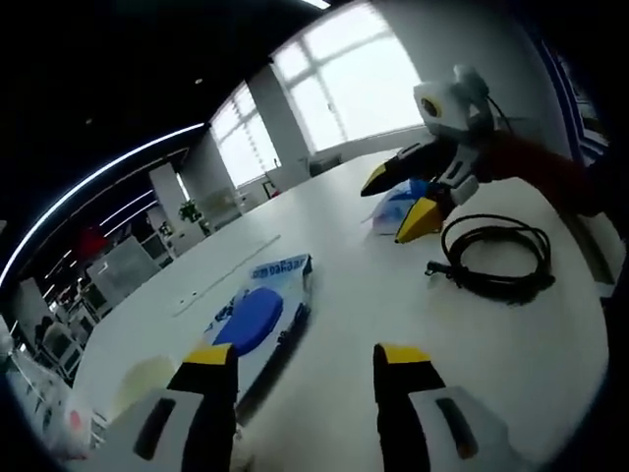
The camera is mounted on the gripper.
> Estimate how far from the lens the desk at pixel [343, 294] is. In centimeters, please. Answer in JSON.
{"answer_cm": 21.9}
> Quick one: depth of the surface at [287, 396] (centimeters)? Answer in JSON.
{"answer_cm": 13.1}
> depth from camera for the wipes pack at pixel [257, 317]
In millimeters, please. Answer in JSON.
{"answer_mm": 206}
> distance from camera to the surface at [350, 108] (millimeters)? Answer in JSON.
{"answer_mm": 2066}
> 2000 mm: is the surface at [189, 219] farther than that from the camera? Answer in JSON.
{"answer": true}
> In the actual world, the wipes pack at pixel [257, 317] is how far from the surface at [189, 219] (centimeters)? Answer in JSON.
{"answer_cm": 360.1}
